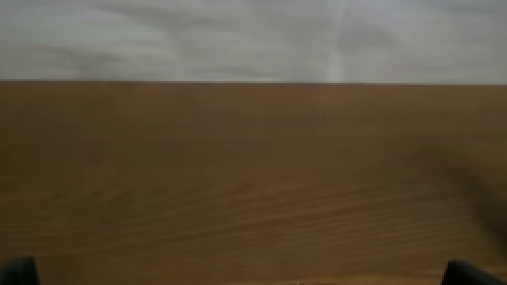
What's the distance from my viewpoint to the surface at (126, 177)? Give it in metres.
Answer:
0.416 metres
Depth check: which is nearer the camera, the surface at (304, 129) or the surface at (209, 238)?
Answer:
The surface at (209, 238)
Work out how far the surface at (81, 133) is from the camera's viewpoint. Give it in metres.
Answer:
0.480 metres
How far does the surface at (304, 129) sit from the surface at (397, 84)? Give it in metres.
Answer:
0.254 metres
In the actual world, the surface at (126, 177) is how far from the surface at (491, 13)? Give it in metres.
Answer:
0.616 metres
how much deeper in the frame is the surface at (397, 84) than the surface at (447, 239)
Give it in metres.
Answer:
0.324 metres
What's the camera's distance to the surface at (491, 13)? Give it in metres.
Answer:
0.668 metres
